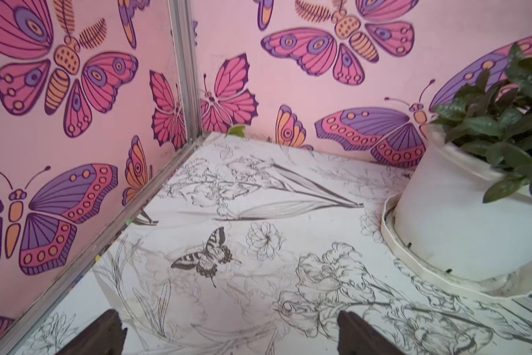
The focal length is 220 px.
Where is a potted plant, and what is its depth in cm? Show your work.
Location: (478, 210)
Endpoints: (477, 75), (477, 281)
Size in pixels = 281 - 75 = 206 px
Actual size: about 21.9 cm
Distance from the camera = focal length * actual size / size in pixels = 220 * 21.9 / 206 = 23.4 cm
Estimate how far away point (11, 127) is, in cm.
24.8
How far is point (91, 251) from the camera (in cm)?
36.8
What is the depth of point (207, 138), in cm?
54.4
